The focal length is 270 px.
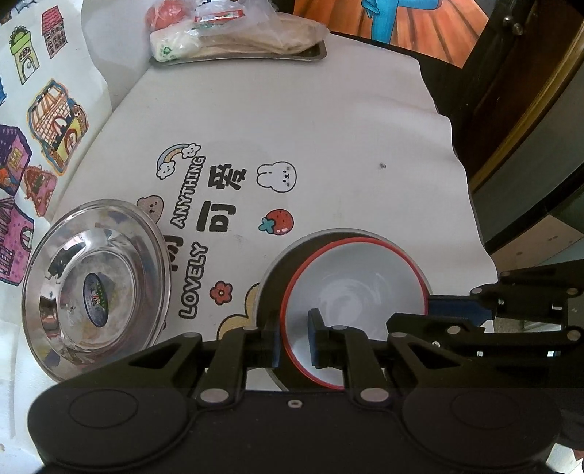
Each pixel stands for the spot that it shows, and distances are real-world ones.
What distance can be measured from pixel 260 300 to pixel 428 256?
177mm

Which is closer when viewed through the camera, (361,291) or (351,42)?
(361,291)

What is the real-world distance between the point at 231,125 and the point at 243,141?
3.4cm

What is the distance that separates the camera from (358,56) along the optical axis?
0.406 metres

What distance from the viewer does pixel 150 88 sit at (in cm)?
32.0

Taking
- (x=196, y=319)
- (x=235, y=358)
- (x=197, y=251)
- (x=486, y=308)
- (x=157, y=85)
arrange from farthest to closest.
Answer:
(x=157, y=85) > (x=197, y=251) > (x=196, y=319) > (x=486, y=308) > (x=235, y=358)

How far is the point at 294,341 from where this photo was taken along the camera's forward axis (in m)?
0.156

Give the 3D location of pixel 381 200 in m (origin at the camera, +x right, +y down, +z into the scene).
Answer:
(0.090, -0.053, 0.269)

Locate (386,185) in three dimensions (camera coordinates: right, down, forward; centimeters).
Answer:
(9.9, -7.3, 27.8)

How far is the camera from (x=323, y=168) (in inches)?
10.93

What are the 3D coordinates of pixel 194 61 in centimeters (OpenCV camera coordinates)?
(-16.6, -31.8, 35.3)

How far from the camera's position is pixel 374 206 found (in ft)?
0.870

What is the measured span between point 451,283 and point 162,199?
0.976ft

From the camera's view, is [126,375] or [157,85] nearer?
[126,375]

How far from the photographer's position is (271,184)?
26.3 cm

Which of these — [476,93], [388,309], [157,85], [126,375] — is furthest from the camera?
[476,93]

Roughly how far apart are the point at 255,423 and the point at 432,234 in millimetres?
264

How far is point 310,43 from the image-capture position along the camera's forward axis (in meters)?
0.357

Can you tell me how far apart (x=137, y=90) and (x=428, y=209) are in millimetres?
442

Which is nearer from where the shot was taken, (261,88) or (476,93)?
(261,88)

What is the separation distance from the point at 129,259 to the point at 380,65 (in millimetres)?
500

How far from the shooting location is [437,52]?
24.87 inches

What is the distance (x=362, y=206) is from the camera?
10.36 inches
